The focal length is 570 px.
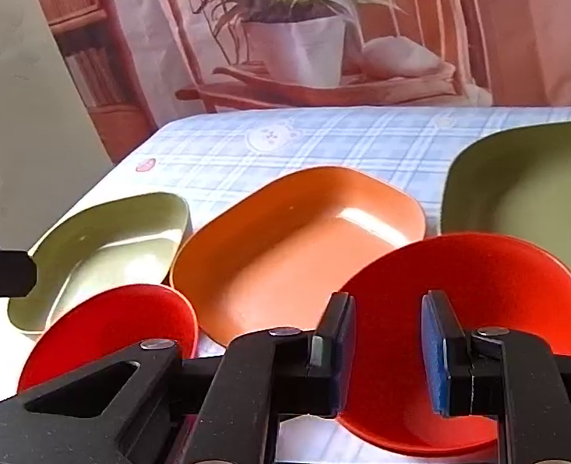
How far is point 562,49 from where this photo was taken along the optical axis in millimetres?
494

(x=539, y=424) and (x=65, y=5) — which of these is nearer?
(x=539, y=424)

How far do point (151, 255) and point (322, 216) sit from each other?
0.454ft

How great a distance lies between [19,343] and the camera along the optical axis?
425 millimetres

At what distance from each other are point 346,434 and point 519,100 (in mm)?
431

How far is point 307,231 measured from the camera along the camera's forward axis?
40.5 centimetres

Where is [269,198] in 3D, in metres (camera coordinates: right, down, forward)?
(-0.011, -0.023, 0.412)

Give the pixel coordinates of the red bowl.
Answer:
(467, 325)

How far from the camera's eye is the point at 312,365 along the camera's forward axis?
0.328 ft

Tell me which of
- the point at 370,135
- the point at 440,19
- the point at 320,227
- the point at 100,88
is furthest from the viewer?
the point at 100,88

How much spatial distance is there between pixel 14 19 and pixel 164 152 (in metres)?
0.662

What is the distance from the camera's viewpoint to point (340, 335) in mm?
109

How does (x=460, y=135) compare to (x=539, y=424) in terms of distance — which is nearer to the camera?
(x=539, y=424)

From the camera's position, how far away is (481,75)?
0.565 meters

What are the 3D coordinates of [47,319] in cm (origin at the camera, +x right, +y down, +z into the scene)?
(-18.0, 6.8, 41.1)

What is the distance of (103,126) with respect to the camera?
3.332 feet

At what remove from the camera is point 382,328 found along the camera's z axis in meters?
0.276

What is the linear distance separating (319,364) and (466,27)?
0.520 metres
